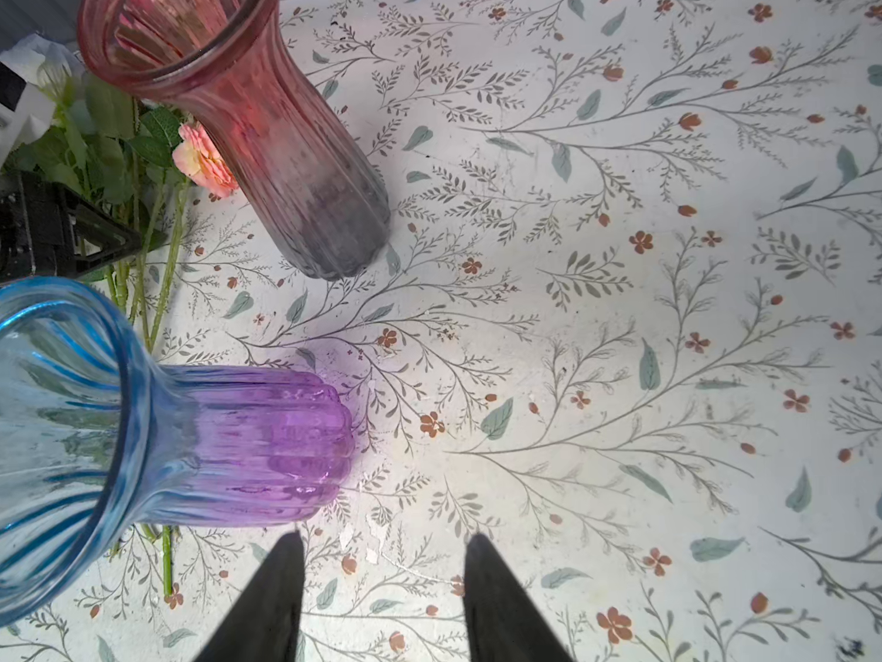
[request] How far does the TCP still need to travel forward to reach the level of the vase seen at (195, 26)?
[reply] 191 mm in the pointing direction.
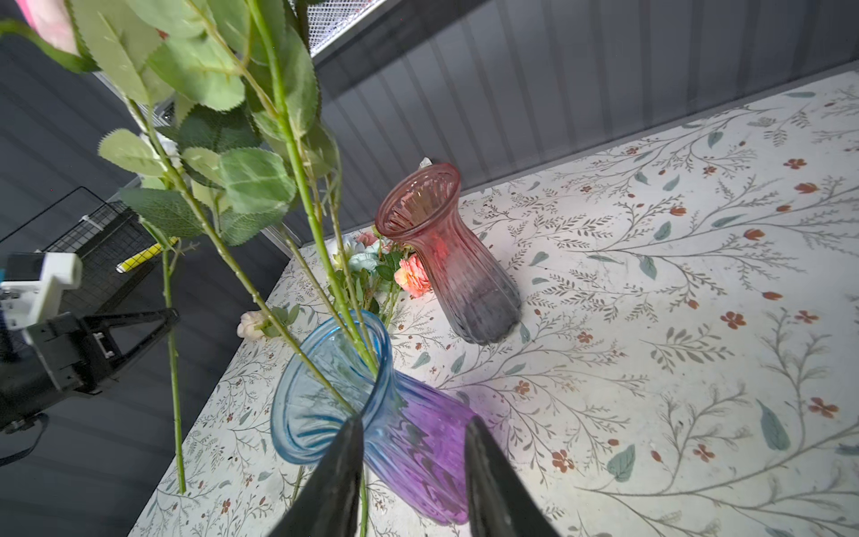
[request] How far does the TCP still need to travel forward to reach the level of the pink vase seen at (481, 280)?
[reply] 236 mm in the pointing direction.
